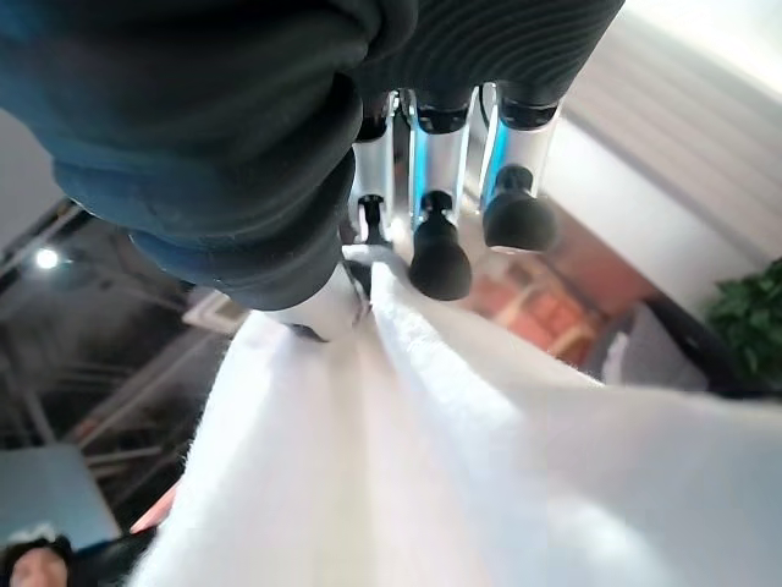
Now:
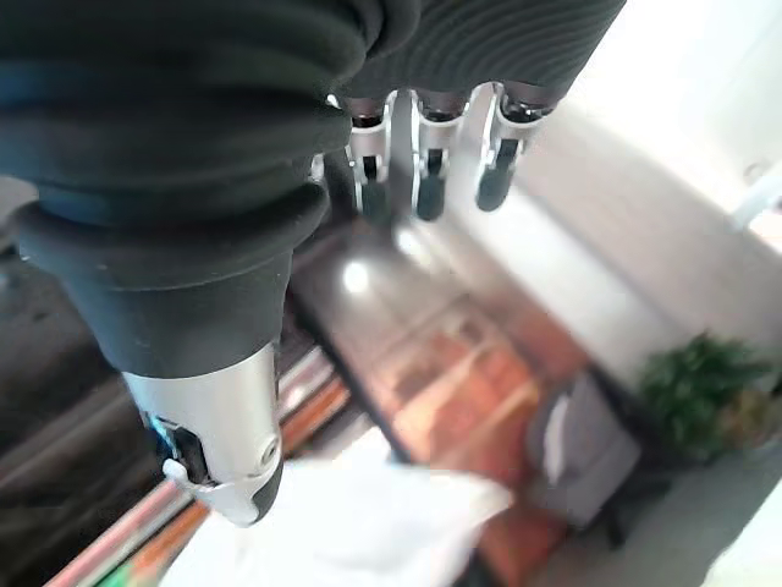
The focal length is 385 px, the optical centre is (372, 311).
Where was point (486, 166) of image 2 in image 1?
moved
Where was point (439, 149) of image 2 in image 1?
moved
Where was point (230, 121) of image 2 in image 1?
on the gripper
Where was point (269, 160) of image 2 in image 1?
on the gripper
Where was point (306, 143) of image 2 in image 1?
on the gripper
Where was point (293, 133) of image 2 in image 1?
on the gripper
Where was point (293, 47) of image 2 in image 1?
on the gripper
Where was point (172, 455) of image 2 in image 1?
moved
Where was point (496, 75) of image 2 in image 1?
on the gripper
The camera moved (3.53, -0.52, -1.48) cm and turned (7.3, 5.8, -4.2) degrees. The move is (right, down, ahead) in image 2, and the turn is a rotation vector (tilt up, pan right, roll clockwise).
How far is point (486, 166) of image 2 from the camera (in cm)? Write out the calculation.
In image 1: it moved, so can't triangulate
Depth by eye ≈ 19.0 cm
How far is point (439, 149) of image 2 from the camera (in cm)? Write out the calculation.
In image 1: it moved, so can't triangulate
Depth by eye ≈ 17.0 cm
